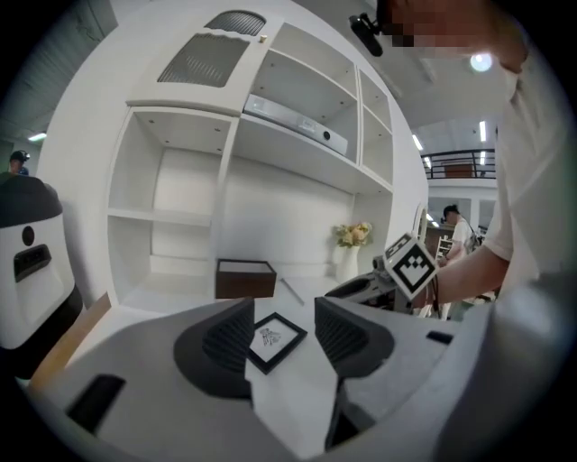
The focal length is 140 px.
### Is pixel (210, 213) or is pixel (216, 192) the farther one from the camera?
pixel (210, 213)

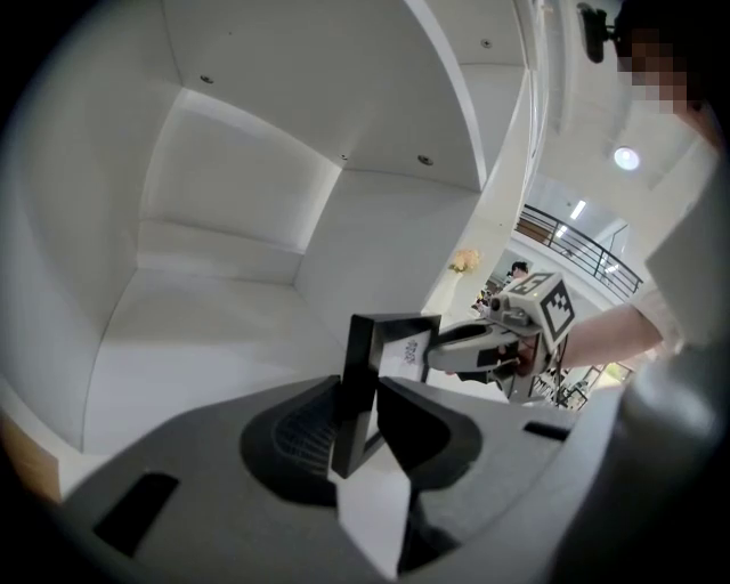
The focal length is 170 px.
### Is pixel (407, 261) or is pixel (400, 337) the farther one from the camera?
pixel (407, 261)

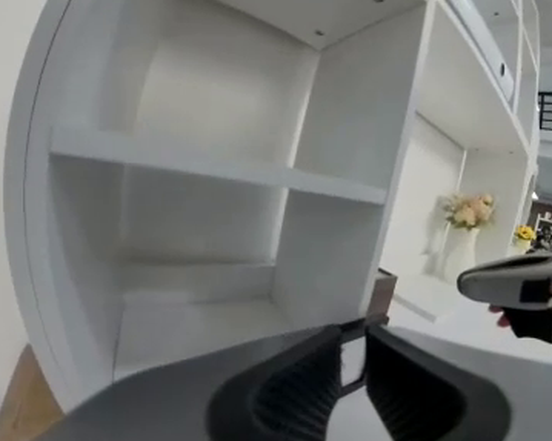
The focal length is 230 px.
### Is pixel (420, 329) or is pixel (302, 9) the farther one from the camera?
pixel (420, 329)

